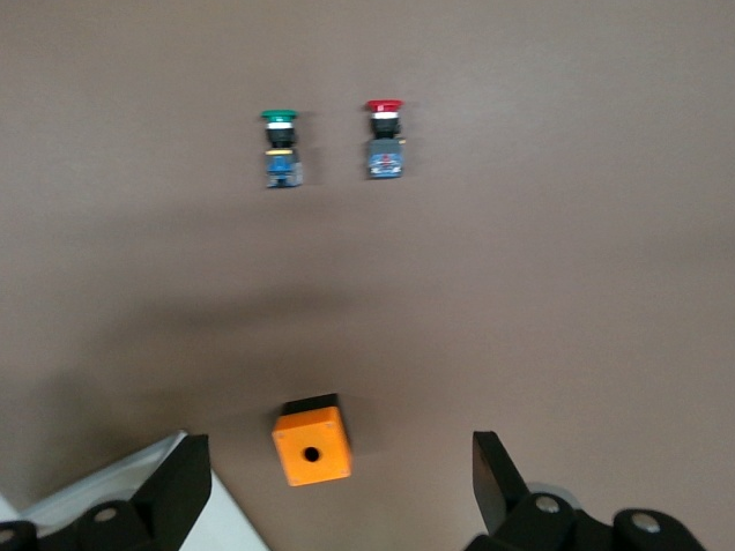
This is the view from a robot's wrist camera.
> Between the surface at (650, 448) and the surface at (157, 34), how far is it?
About 77.0 centimeters.
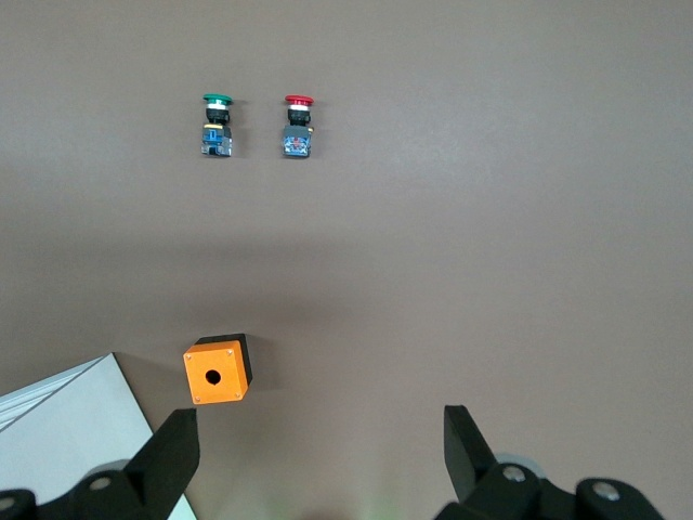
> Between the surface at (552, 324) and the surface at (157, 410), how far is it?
About 63.2 centimeters.
